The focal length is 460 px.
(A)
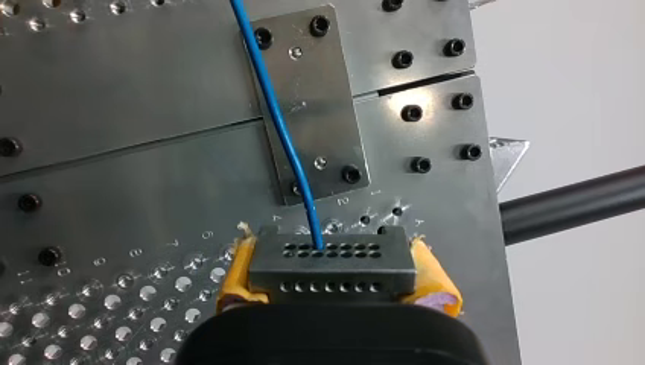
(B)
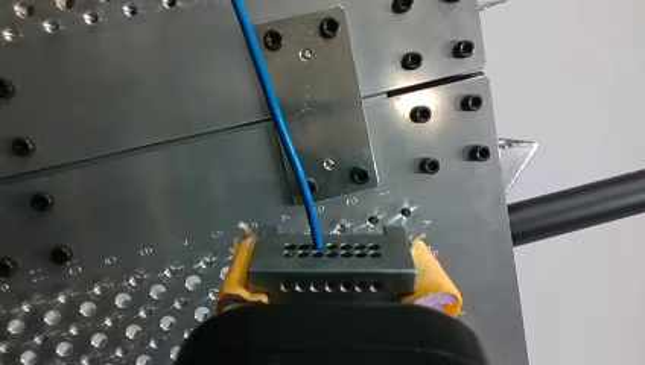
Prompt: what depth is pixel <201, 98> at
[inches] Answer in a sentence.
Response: Pixel <201, 98> sits about 9.7 inches away.

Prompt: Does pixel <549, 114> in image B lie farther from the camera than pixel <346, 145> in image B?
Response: yep

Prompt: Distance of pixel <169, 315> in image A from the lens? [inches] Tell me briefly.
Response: 10.4 inches from the camera.

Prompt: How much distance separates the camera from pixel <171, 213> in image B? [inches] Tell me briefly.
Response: Around 10.0 inches.

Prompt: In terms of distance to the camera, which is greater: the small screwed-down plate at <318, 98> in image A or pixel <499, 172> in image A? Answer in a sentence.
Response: Pixel <499, 172> in image A is further.

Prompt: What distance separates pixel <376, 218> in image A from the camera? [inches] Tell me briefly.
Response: Depth: 10.6 inches.

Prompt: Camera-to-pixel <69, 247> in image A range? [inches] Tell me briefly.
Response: Roughly 9.8 inches.

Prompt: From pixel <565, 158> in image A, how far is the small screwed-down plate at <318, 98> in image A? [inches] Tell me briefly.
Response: 7.4 inches or so.

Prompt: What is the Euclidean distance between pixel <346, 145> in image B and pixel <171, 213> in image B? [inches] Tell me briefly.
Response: 4.1 inches

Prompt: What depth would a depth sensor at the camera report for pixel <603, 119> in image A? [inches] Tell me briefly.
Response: Approximately 12.6 inches.

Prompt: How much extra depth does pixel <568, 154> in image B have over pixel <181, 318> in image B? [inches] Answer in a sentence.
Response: The gap is 2.0 inches.

